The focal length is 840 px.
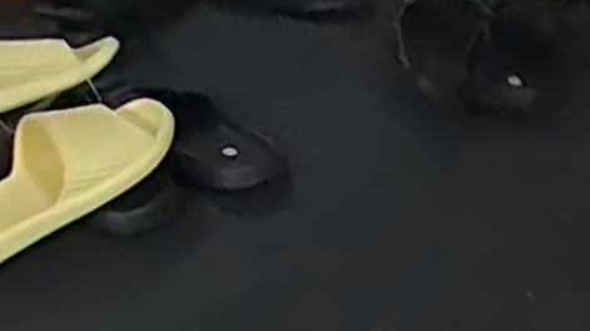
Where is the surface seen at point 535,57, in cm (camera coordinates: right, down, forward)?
(28.8, -13.0, 100.0)

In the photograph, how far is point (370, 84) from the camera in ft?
3.304

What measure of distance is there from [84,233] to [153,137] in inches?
4.14

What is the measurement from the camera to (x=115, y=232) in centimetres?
74.3

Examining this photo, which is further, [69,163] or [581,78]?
[581,78]

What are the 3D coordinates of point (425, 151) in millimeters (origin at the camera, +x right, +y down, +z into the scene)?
(147, -16, 948)

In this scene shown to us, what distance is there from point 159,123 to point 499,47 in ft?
1.433

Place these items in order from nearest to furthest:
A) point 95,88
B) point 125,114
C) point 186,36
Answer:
1. point 125,114
2. point 95,88
3. point 186,36

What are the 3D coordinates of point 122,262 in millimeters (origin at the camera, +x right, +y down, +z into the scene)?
(-158, 89, 771)

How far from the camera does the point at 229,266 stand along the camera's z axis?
847 millimetres

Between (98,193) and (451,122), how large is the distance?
424 millimetres

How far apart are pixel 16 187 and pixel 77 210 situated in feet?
0.256

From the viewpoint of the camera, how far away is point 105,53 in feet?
2.916

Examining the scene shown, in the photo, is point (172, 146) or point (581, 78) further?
point (581, 78)

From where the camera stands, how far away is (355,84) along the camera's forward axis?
3.336ft

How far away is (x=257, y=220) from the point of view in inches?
32.97

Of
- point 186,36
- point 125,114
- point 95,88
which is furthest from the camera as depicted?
point 186,36

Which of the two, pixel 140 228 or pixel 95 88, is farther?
pixel 95 88

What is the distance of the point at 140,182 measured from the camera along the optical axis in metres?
0.740

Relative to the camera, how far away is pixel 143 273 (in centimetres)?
79.2

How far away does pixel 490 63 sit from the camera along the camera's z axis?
0.972 metres

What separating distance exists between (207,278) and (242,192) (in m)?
0.099

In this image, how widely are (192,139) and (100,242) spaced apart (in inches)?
5.00
